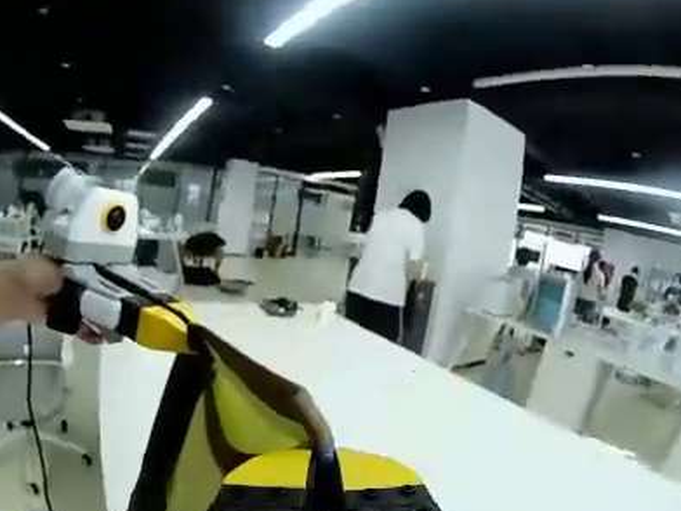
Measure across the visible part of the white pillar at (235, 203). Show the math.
Physical size ≈ 142.4 cm
Edge pixels: (231, 252), (239, 160)
Size in pixels = √((239 - 231)² + (252 - 160)²) = 92 px
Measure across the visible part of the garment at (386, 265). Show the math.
Physical size ≈ 59.7 cm
Edge pixels: (374, 299), (407, 213)
Size in pixels = √((407 - 374)² + (299 - 213)²) = 92 px
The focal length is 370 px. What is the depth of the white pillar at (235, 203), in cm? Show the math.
Depth = focal length × physical size / size in pixels = 370 × 142.4 / 92 = 572.7 cm
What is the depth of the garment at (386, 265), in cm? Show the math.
Depth = focal length × physical size / size in pixels = 370 × 59.7 / 92 = 240.1 cm
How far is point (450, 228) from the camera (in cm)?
283.0
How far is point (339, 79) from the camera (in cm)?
310.0
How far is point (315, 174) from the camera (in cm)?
535.9
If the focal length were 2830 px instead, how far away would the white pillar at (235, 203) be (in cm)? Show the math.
Depth = focal length × physical size / size in pixels = 2830 × 142.4 / 92 = 4380.3 cm
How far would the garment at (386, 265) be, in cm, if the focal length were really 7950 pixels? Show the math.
Depth = focal length × physical size / size in pixels = 7950 × 59.7 / 92 = 5158.9 cm
